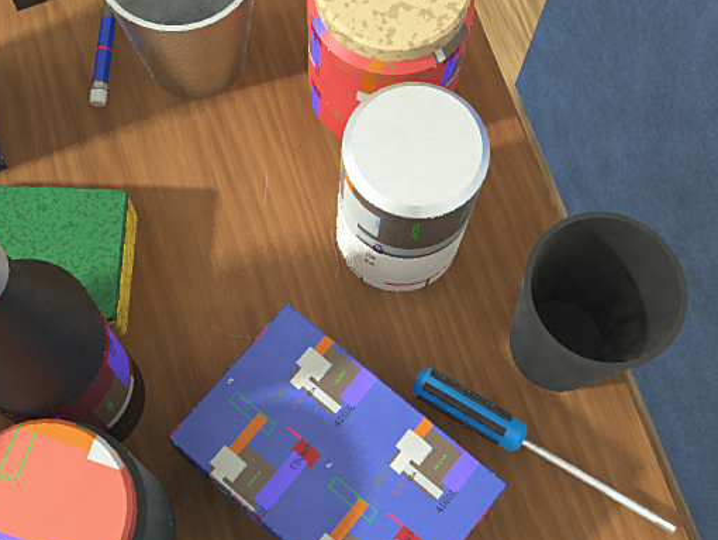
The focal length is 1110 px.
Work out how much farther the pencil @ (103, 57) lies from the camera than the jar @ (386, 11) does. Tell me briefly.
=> Looks like 106 millimeters.
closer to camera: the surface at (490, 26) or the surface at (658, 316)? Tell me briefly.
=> the surface at (658, 316)
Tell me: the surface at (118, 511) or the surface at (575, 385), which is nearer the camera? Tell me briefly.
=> That would be the surface at (118, 511).
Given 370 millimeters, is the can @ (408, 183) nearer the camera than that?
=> nope
